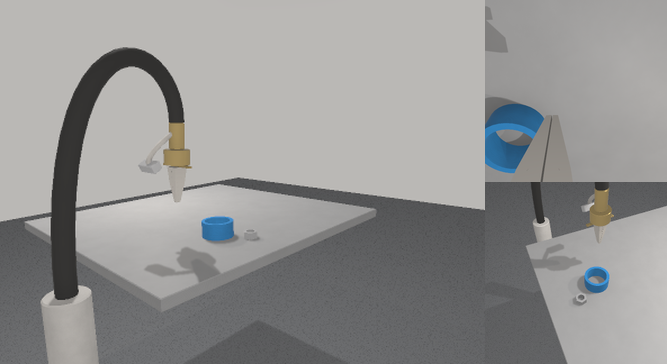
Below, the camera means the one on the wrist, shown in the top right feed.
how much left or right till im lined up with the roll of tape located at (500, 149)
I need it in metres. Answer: 0.094 metres to the left
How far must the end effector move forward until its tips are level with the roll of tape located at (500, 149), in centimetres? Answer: ~8.9 centimetres
